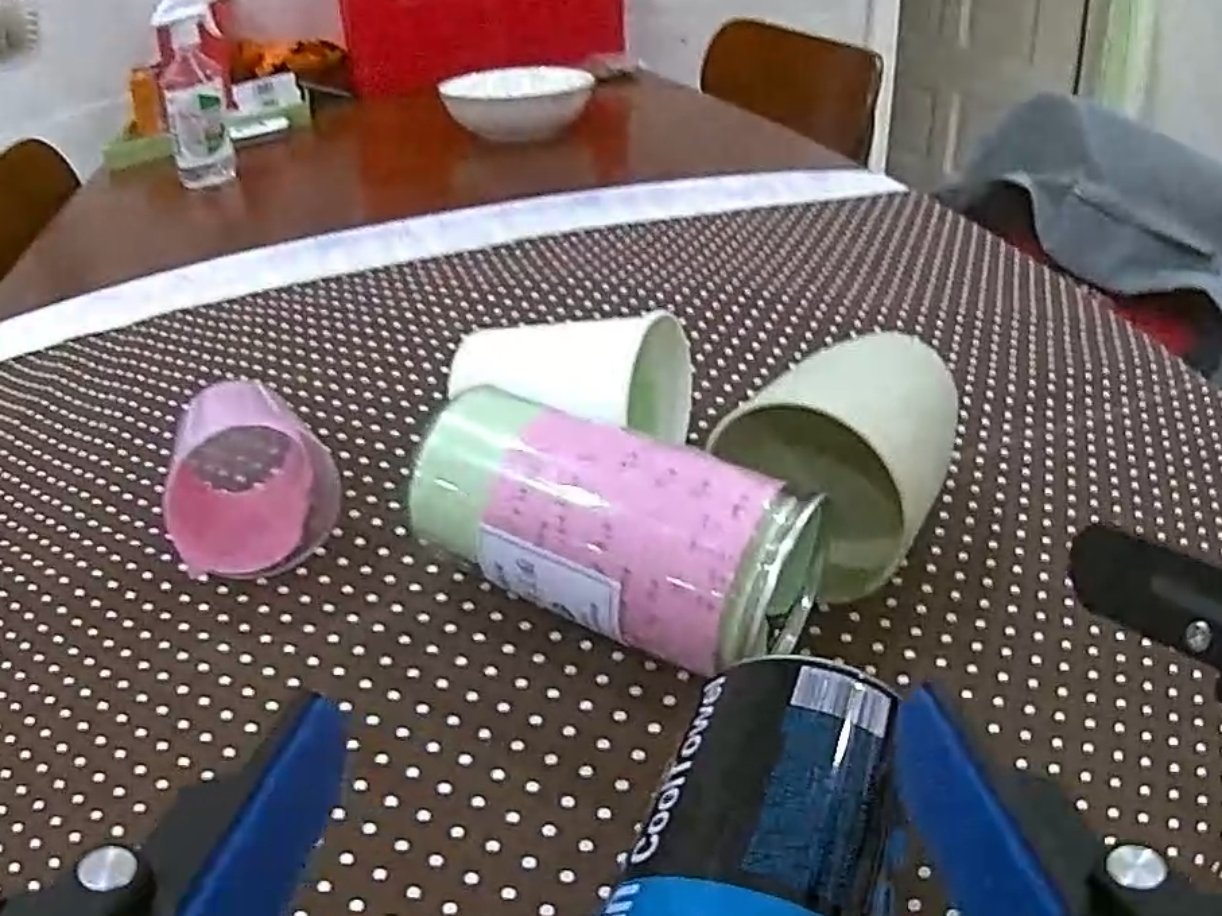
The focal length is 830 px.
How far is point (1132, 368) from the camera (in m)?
0.437
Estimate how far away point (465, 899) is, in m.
0.211
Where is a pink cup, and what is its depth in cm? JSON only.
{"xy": [253, 485], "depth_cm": 31.2}
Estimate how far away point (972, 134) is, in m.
2.219
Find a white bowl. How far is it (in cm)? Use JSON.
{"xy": [530, 103], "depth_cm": 78.6}
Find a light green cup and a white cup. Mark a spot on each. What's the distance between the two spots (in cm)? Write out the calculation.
Light green cup: pixel (860, 424), depth ≈ 25.7 cm
White cup: pixel (605, 371), depth ≈ 31.4 cm
Gap across the image ≈ 8.5 cm
Depth gap = 31.4 - 25.7 = 5.7 cm
Distance = √(gap across the image² + depth gap²) = √(8.5² + 5.7²) = 10.2 cm
